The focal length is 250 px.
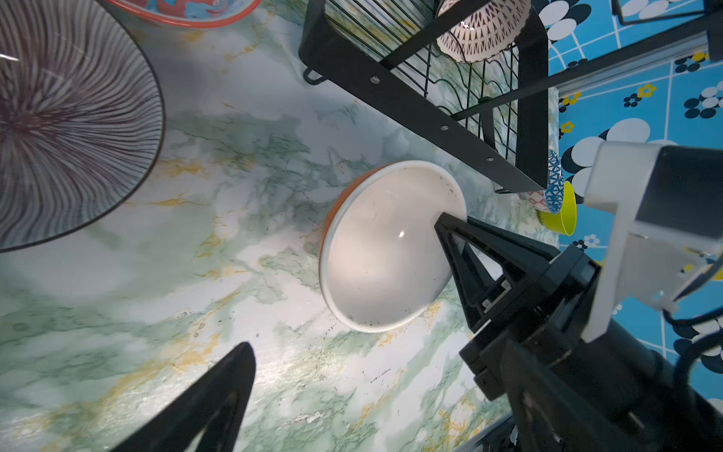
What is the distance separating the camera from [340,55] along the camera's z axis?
19.6 cm

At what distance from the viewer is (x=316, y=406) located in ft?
0.754

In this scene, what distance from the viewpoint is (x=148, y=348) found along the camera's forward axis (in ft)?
0.532

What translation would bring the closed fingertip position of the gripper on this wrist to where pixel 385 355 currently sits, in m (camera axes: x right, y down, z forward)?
(0.014, 0.099, 0.189)

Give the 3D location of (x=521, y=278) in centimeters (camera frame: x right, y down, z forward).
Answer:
(9.2, 3.8, 15.8)

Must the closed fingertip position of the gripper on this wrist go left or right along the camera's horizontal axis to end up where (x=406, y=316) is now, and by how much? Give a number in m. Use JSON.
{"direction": "right", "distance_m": 0.025}

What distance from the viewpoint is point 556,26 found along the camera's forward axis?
56.1 cm

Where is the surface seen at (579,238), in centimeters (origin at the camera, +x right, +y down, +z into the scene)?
(54.8, 6.5, 67.6)

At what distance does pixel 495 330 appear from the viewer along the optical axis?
0.162m

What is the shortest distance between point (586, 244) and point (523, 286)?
693mm

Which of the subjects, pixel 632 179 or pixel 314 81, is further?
pixel 314 81

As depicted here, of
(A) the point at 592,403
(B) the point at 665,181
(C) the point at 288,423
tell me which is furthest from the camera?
(C) the point at 288,423

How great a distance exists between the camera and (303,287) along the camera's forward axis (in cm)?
22.9

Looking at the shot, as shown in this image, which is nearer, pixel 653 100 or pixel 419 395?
pixel 419 395

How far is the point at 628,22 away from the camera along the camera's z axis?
54.8cm

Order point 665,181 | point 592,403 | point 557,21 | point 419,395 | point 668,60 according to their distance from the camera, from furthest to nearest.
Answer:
1. point 668,60
2. point 557,21
3. point 419,395
4. point 592,403
5. point 665,181

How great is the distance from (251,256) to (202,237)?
3.7cm

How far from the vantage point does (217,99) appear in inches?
7.61

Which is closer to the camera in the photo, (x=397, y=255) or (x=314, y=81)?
(x=397, y=255)

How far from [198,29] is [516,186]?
418 mm

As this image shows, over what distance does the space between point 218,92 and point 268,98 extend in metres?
0.038

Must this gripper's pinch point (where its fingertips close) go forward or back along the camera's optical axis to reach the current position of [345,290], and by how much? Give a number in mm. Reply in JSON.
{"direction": "forward", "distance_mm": 81}

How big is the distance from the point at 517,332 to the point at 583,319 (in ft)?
0.108

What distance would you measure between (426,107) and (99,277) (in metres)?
0.266

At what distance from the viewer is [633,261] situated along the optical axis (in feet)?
0.394

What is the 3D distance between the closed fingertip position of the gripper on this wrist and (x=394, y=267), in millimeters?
119

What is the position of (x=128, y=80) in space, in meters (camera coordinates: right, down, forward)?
(-0.128, -0.065, 0.132)
